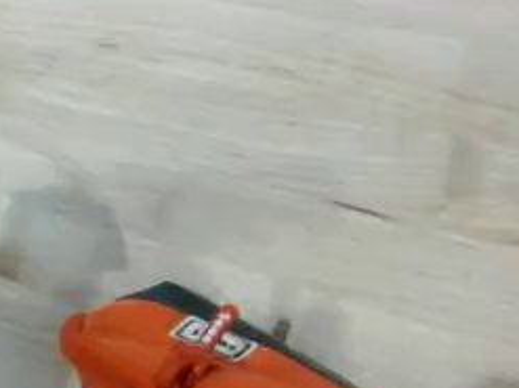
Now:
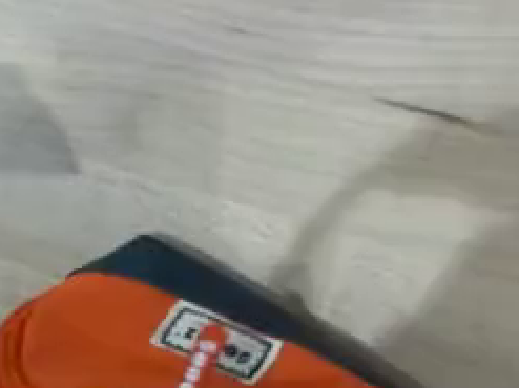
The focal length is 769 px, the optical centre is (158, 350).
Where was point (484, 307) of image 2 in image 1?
[396, 337]
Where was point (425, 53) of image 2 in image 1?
[357, 173]
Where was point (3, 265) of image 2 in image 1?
[60, 306]
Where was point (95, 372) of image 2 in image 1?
[131, 340]
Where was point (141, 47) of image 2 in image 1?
[173, 163]
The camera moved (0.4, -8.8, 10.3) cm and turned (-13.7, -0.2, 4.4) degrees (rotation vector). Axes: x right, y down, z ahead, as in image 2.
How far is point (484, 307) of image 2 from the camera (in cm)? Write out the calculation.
Match in image 1: (396, 337)
Lens distortion: small
Corrected for the turn = (396, 337) rotated by (13.7, 0.2, -4.4) degrees = (399, 129)
Parallax in y = 129 - 307 = -178 px
Pixels from centre = 129 - 350 = -221 px
Depth = (focal length · move down - pixels from centre · move ahead) / parallax = (769 · (-8.8) - (-221) · 10.3) / (-178) = (-6767.2 - (-2276.3)) / (-178) = -4490.9 / (-178) = 25.2 cm
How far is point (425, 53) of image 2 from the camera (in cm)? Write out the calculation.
Match in image 1: (357, 173)
Lens distortion: small
Corrected for the turn = (357, 173) rotated by (13.7, 0.2, -4.4) degrees = (356, -53)
Parallax in y = -53 - 53 = -106 px
Pixels from centre = -53 - 350 = -403 px
Depth = (focal length · move down - pixels from centre · move ahead) / parallax = (769 · (-8.8) - (-403) · 10.3) / (-106) = (-6767.2 - (-4150.9)) / (-106) = -2616.3 / (-106) = 24.7 cm
